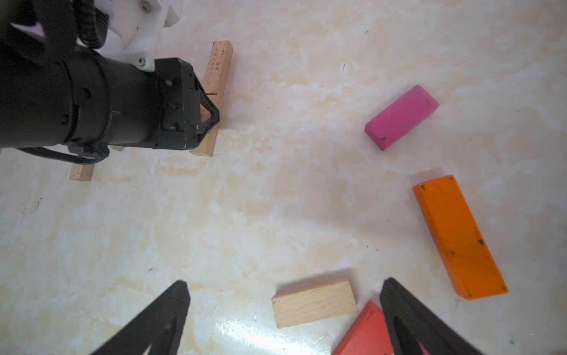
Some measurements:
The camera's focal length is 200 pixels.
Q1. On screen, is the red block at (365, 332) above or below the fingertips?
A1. below

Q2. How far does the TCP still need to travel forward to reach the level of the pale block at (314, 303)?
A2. about 5.2 cm

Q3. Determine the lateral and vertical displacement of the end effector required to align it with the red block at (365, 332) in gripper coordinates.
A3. 7.0 cm right, 9.4 cm down

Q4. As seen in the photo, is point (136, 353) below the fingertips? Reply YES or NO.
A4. YES

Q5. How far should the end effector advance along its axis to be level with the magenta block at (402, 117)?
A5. about 13.4 cm

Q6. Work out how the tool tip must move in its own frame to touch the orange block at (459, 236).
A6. 14.4 cm right, 2.4 cm down, 6.3 cm forward

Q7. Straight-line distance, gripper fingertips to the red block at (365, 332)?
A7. about 12.2 cm

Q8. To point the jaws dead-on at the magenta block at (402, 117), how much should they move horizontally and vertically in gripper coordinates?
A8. 11.5 cm right, 5.1 cm up

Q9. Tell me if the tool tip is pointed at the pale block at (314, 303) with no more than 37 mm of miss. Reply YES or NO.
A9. NO

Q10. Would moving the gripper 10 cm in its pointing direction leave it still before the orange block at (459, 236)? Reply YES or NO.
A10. NO

